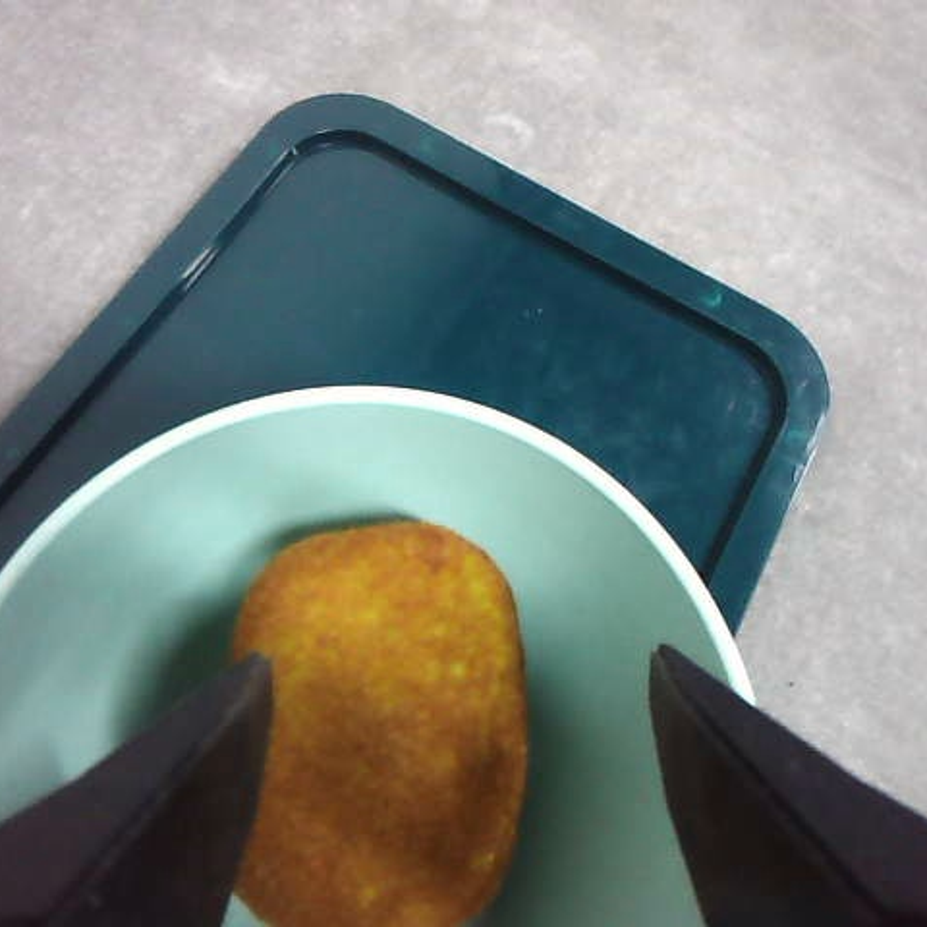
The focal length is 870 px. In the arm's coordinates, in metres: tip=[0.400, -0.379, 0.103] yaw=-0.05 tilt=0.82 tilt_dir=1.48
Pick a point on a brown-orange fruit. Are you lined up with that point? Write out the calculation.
Brown-orange fruit: at (381, 717)
Going straight down, the gripper lands at: (465, 704)
Offset right in the image ≈ -0.014 m
Offset up in the image ≈ -0.003 m
Image right, in the arm's axes = (cos(yaw), sin(yaw)) = (cos(-0.05), sin(-0.05)) = (0.999, -0.050)
Image up, in the arm's axes = (-sin(yaw), cos(yaw)) = (0.050, 0.999)
Move = offset right × image right + offset up × image up = -0.014 × (0.999, -0.050) + (-0.003) × (0.050, 0.999) = (-0.014, -0.002) m
New position = tip + move = (0.400, -0.379) + (-0.014, -0.002) = (0.386, -0.381) m
Distance to move = √((-0.014)² + (-0.002)²) = 0.014 m
Lined up (within 0.02 m)? 0.014 < 0.02, so yes
